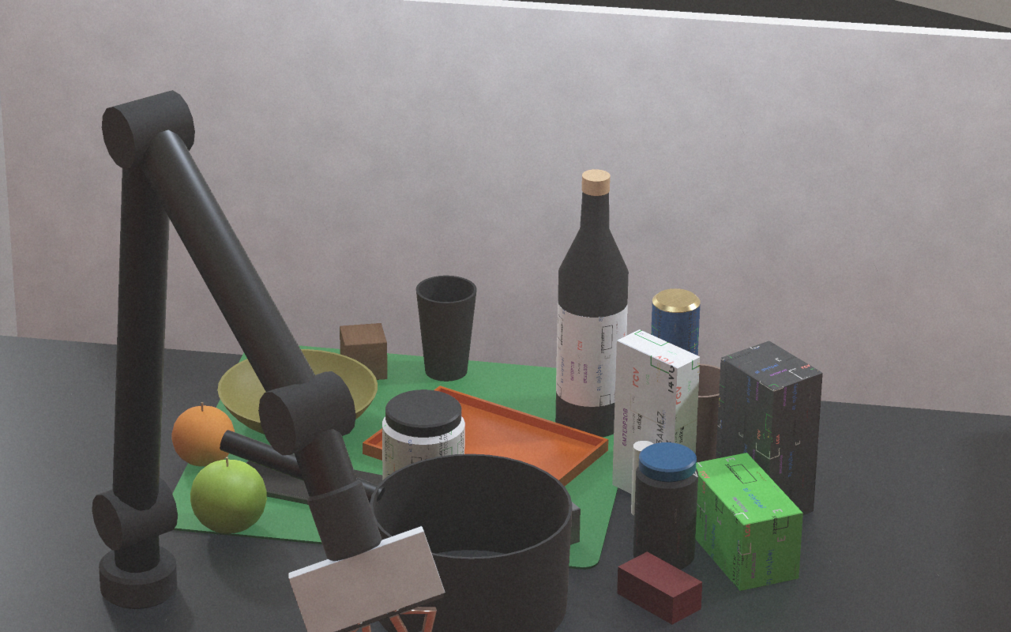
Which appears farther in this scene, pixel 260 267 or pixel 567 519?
pixel 260 267

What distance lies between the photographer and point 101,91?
12.472ft

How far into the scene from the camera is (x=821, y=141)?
3.693 m

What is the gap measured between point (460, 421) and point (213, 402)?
38.9 centimetres

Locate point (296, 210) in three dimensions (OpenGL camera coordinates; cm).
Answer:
(-25.8, 13.0, -383.8)

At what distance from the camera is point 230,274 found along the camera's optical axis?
2.767 m

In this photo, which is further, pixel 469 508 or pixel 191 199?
pixel 469 508

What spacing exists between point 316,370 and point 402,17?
471 mm

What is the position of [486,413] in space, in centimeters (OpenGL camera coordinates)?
(-2.1, -10.8, -345.5)

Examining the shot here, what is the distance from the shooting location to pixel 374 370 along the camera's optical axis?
3.520 meters

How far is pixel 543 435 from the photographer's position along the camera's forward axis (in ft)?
11.196

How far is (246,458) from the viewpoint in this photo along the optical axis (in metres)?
3.122

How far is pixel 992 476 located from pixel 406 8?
0.905m

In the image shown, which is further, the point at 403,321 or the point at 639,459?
the point at 403,321

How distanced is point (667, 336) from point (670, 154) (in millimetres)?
376

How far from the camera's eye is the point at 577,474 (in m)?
3.342

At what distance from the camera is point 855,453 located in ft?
11.142
